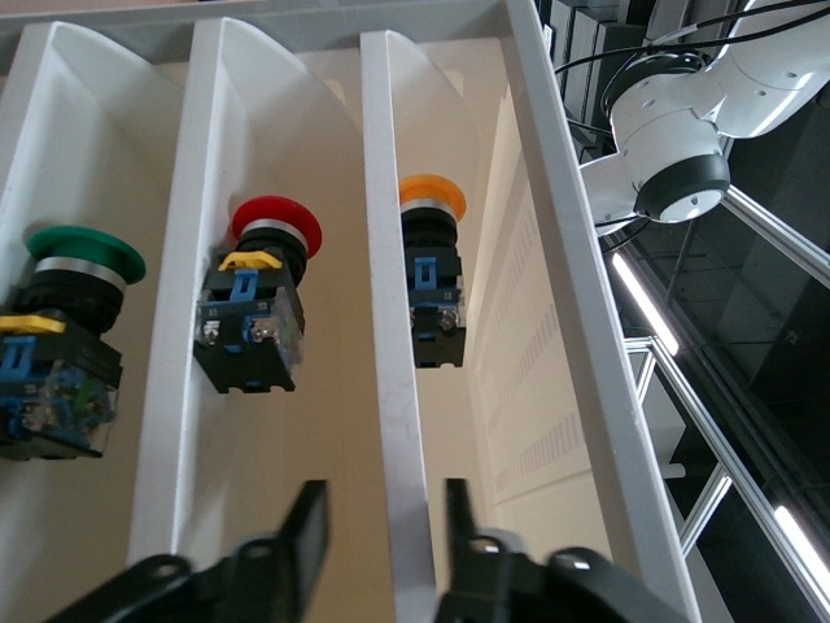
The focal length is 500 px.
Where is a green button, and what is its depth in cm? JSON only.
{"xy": [59, 338], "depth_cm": 16.4}
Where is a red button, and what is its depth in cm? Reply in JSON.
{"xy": [266, 305], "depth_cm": 17.5}
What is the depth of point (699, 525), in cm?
161.6
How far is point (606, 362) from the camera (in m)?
0.15
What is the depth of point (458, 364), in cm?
20.6
